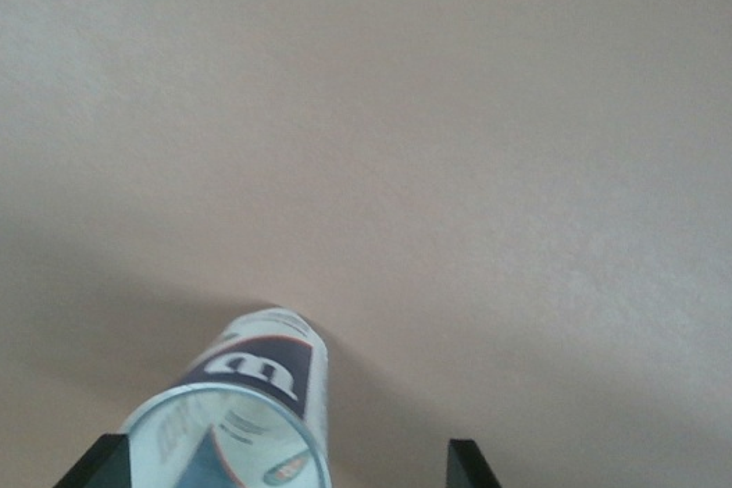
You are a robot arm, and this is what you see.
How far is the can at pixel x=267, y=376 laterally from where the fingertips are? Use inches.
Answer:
0.5 in left, approximately.
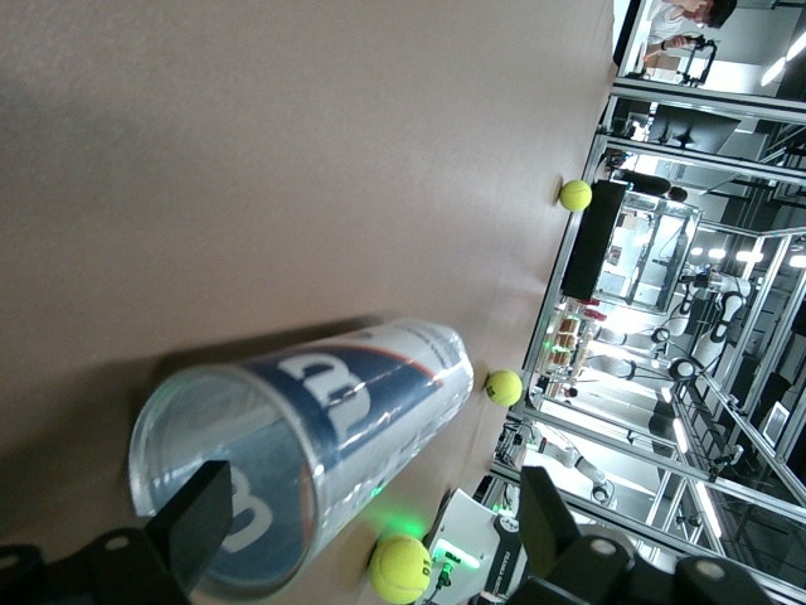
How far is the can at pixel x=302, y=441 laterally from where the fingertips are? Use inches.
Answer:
0.9 in left, approximately.
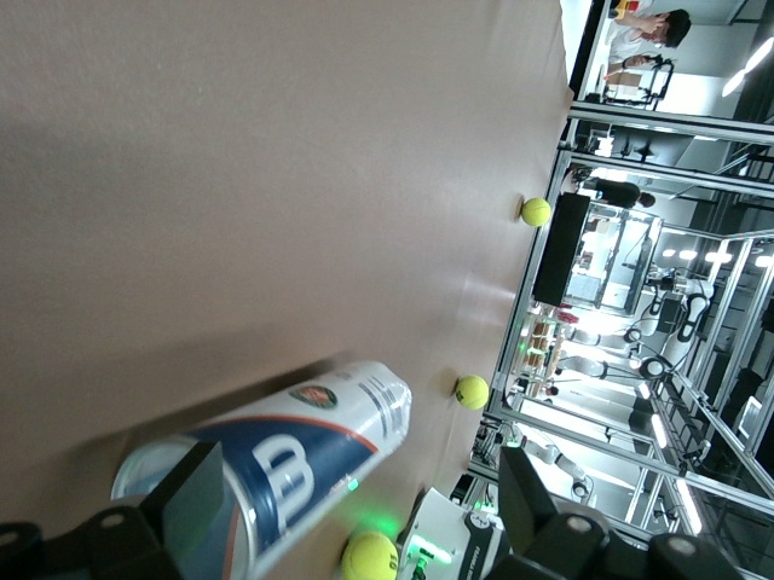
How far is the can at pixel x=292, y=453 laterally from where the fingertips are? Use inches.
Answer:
1.5 in left, approximately.
